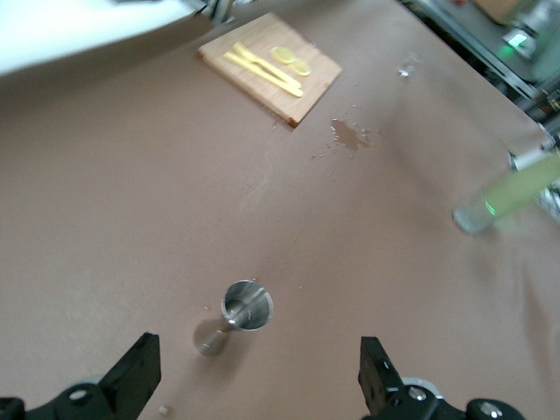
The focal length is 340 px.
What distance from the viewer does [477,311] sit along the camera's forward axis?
647 mm

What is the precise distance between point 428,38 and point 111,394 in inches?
70.46

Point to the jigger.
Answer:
[239, 312]

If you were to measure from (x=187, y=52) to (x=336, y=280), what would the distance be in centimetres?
50.8

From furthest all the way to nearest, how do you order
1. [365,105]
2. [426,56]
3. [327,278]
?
[426,56]
[365,105]
[327,278]

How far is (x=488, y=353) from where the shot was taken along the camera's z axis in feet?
1.96

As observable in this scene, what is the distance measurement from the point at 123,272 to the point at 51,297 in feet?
0.23

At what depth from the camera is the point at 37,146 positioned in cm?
41.4

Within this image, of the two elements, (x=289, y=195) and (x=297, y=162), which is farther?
(x=297, y=162)

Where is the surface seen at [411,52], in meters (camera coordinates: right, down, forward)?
(0.497, -0.625, 1.301)

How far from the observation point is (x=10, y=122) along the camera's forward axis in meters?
0.41

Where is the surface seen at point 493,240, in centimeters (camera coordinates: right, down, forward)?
(51.2, 6.5, 82.0)

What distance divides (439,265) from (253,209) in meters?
0.40

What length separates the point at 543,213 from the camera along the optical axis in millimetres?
1061

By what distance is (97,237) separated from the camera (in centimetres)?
39.1

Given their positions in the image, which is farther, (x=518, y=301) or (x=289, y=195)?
(x=518, y=301)

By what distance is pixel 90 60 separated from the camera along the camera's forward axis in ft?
1.73

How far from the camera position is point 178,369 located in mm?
359
